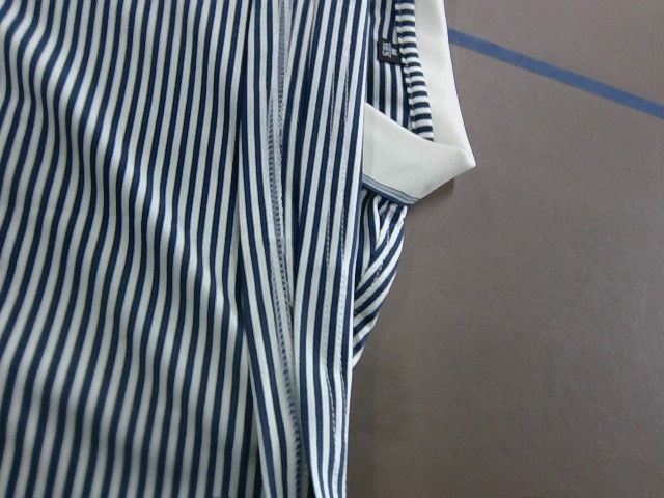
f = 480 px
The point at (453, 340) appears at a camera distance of 23 centimetres.
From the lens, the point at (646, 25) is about 32 centimetres away.
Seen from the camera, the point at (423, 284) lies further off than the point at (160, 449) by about 5 centimetres.
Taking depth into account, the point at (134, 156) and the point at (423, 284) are 15 centimetres apart.
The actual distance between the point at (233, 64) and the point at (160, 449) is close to 18 centimetres.
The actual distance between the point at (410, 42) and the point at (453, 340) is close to 17 centimetres.
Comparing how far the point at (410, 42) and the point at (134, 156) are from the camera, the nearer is the point at (134, 156).
